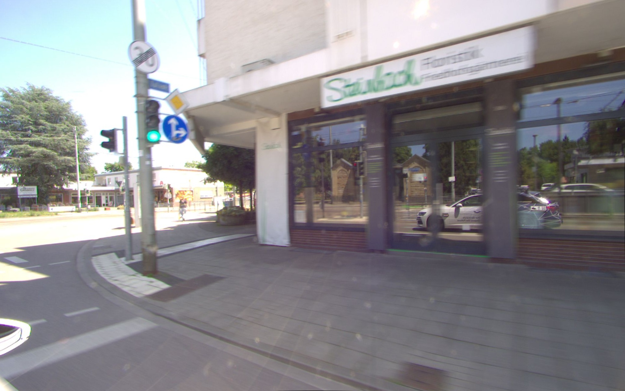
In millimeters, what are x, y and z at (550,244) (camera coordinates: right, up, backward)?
(3963, -694, -5335)

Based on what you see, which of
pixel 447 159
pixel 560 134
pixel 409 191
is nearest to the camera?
pixel 560 134

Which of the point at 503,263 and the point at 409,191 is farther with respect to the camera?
the point at 409,191

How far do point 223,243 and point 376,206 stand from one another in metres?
5.00

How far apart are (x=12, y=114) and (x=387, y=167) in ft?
198

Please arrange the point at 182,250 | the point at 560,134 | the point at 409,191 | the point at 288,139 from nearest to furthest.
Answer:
the point at 560,134 < the point at 288,139 < the point at 182,250 < the point at 409,191

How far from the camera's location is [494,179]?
560 cm

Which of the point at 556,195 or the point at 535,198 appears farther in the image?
the point at 535,198

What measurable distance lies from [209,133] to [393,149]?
20.9ft

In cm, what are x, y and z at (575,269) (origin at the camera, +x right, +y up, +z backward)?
(421, -104, -512)

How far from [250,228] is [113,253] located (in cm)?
533

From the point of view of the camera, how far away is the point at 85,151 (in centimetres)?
5067

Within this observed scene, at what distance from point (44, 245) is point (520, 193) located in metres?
14.3

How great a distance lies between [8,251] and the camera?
32.5 feet

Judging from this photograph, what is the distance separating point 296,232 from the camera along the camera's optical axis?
26.5ft

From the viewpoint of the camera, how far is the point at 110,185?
65823 millimetres

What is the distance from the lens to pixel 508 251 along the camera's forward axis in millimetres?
5504

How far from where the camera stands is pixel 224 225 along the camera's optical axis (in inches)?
585

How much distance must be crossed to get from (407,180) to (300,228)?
7.73 m

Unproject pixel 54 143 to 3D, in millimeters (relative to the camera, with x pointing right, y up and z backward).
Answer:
(-37687, 8109, -46537)

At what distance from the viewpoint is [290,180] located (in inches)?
321

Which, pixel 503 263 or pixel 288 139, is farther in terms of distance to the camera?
pixel 288 139

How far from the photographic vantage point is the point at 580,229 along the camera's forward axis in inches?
211
